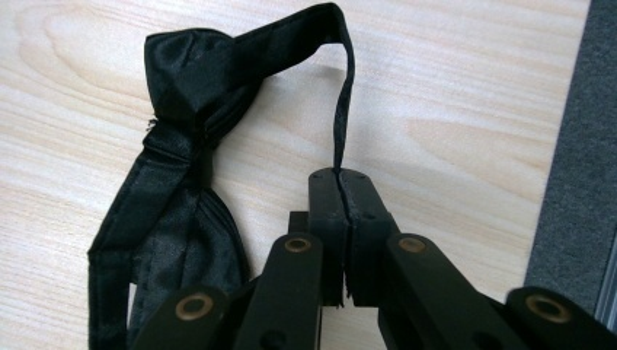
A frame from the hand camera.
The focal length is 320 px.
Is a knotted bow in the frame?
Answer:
Yes.
